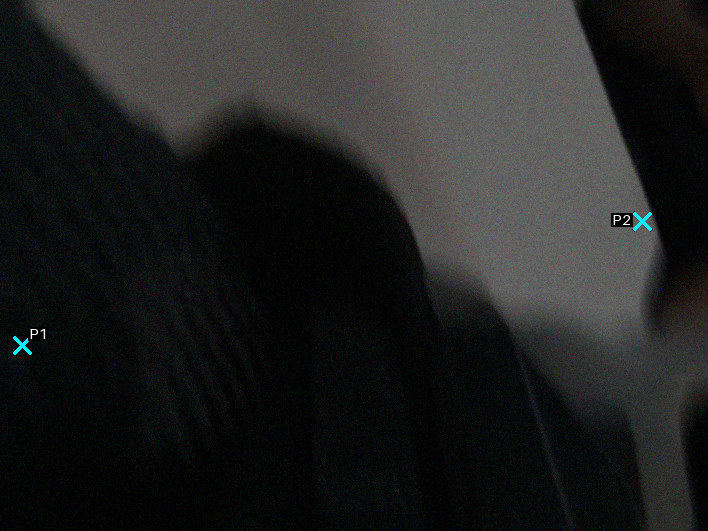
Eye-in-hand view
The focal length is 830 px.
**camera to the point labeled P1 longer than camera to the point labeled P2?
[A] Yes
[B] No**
[B] No

